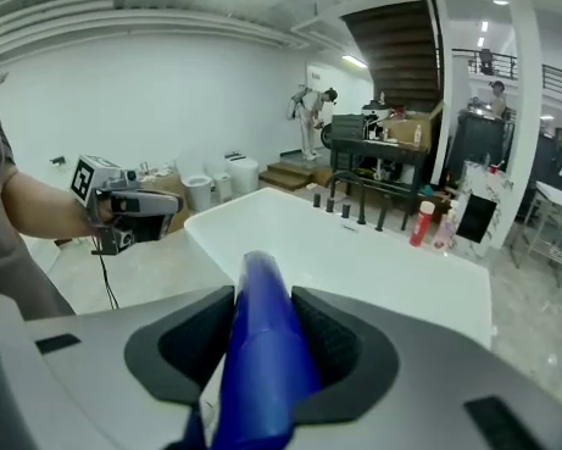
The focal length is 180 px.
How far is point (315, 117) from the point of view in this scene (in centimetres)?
289.3

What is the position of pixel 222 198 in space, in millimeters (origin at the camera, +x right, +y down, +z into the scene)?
(-807, -361, 2448)

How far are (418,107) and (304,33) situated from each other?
220.4 cm

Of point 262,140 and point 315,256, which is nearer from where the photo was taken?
point 315,256

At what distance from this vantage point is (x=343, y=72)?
393.2cm

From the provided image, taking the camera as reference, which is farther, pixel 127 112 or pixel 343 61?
pixel 343 61

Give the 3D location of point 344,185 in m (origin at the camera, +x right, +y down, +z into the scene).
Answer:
(0.960, -0.568, 2.691)

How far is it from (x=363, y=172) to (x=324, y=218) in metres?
1.568

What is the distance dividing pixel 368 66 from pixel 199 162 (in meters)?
3.507

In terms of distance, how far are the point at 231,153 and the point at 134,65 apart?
6.289 feet

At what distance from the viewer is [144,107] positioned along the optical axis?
168.1 centimetres

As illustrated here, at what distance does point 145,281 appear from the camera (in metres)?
1.303

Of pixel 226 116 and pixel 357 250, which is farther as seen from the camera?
pixel 226 116

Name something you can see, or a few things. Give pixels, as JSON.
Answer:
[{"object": "blue bottle", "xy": [262, 367]}]

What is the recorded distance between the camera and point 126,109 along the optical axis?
1.536 m

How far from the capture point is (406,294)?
0.855 meters

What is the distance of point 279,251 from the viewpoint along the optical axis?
1470 millimetres

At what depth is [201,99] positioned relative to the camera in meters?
2.129
